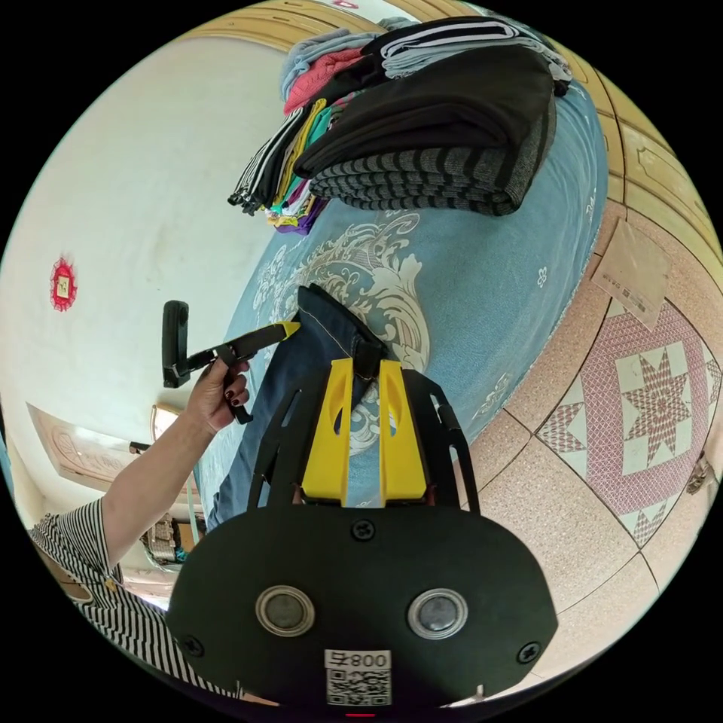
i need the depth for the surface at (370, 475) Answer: about 8.9 inches
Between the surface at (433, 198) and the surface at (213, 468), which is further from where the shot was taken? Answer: the surface at (213, 468)
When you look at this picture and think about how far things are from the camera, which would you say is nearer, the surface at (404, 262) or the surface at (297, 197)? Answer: the surface at (404, 262)
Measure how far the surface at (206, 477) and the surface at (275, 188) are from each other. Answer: about 52.1 inches
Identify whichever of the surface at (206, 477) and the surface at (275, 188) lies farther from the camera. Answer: the surface at (206, 477)
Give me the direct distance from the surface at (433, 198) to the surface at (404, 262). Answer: about 3.3 inches
